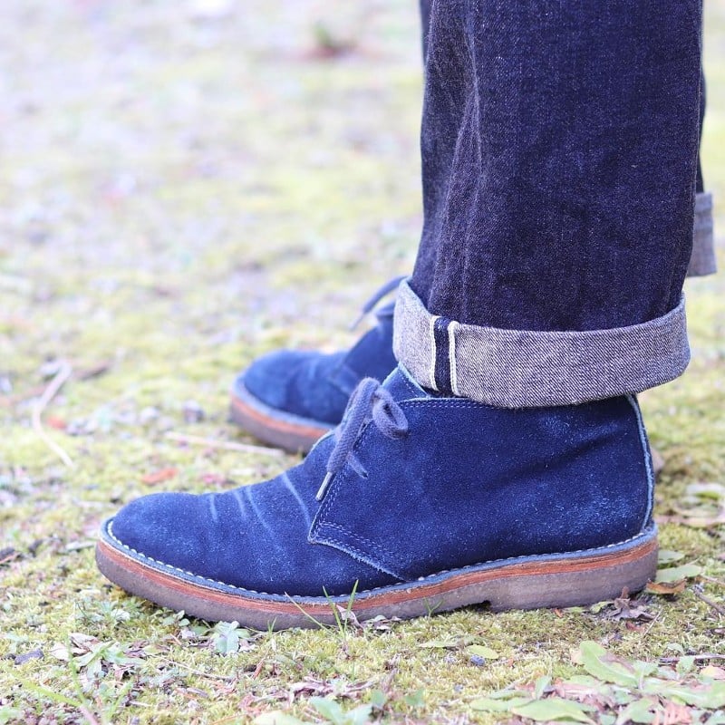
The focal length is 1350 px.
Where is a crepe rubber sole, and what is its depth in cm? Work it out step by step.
Pixel: (400, 596)
Endpoints: (110, 578), (653, 574)
Span in pixels = sqrt((653 - 110)^2 + (578 - 574)^2) = 543 px
Actual span: about 28.6 cm
Depth = focal length * actual span / span in pixels = 1350 * 28.6 / 543 = 71.1 cm
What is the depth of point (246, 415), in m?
0.955
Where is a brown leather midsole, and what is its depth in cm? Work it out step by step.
Pixel: (383, 593)
Endpoints: (102, 556), (655, 547)
Span in pixels = sqrt((655 - 102)^2 + (556 - 547)^2) = 553 px
Actual span: about 29.0 cm
Depth = focal length * actual span / span in pixels = 1350 * 29.0 / 553 = 70.8 cm
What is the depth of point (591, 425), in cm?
69.3
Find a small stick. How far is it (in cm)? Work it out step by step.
Pixel: (221, 444)
Endpoints: (166, 435), (284, 453)
Span in pixels = sqrt((284 - 166)^2 + (453 - 435)^2) = 119 px
Actual span: about 8.5 cm
Depth = focal length * actual span / span in pixels = 1350 * 8.5 / 119 = 96.4 cm
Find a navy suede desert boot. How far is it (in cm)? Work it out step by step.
Pixel: (410, 517)
Endpoints: (97, 558), (650, 481)
Span in pixels = sqrt((650 - 97)^2 + (558 - 481)^2) = 558 px
Actual span: about 29.2 cm
Depth = focal length * actual span / span in pixels = 1350 * 29.2 / 558 = 70.6 cm
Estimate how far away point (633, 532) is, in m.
0.712
